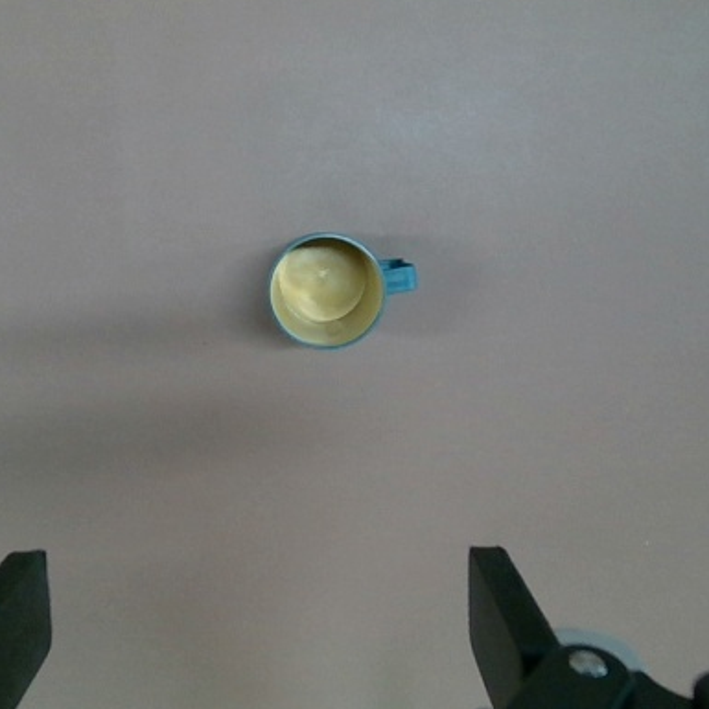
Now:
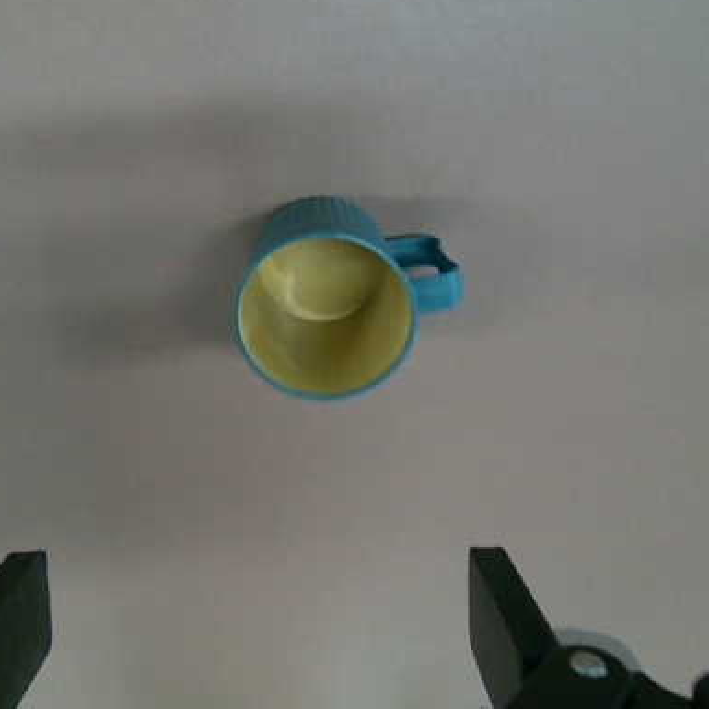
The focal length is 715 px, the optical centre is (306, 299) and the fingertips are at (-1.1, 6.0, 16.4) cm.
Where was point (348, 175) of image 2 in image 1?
[342, 218]
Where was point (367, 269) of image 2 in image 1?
[354, 277]
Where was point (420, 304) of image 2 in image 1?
[389, 285]
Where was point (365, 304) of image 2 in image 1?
[352, 308]
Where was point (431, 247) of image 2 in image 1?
[398, 262]
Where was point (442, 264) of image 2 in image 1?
[405, 268]
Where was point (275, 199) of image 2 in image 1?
[290, 234]
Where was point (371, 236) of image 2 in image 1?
[358, 241]
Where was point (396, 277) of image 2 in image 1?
[373, 266]
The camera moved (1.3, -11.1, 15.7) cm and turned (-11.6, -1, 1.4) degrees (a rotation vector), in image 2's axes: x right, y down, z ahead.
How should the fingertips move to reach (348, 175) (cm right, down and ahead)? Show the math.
Match in image 1: (342, 218)
Lens distortion: small
Corrected for the turn = (342, 218) rotated by (11.6, 1, -1.4) degrees = (353, 65)
Parallax in y = 65 - 175 = -110 px
Pixels from centre = 65 - 299 = -234 px
Depth = (focal length * move down - pixels from centre * move ahead) / parallax = (715 * (-11.1) - (-234) * 15.7) / (-110) = (-7936.5 - (-3673.8)) / (-110) = -4262.7 / (-110) = 38.8 cm
Right of the camera = (x - centre x) * depth / focal length = (348 - 306) * 38.8 / 715 = 2.3 cm
Down from the camera = (y - centre y) * depth / focal length = (175 - 299) * 38.8 / 715 = -6.7 cm
Offset = (right, down, depth) - fingertips = (2.3, -6.7, 38.8) - (-1.1, 6.0, 16.4) = (3.4, -12.7, 22.4) cm
Between the fingers? no
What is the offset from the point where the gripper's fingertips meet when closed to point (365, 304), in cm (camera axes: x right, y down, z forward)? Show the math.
Match in image 1: (352, 308)
Lens distortion: small
Corrected for the turn = (352, 308) rotated by (11.6, 1, -1.4) degrees = (364, 160)
Parallax in y = 160 - 304 = -144 px
Pixels from centre = 160 - 299 = -139 px
Depth = (focal length * move down - pixels from centre * move ahead) / parallax = (715 * (-11.1) - (-139) * 15.7) / (-144) = (-7936.5 - (-2182.3)) / (-144) = -5754.2 / (-144) = 40.0 cm
Right of the camera = (x - centre x) * depth / focal length = (365 - 306) * 40.0 / 715 = 3.3 cm
Down from the camera = (y - centre y) * depth / focal length = (304 - 299) * 40.0 / 715 = 0.3 cm
Offset = (right, down, depth) - fingertips = (3.3, 0.3, 40.0) - (-1.1, 6.0, 16.4) = (4.4, -5.7, 23.6) cm
Between the fingers? no
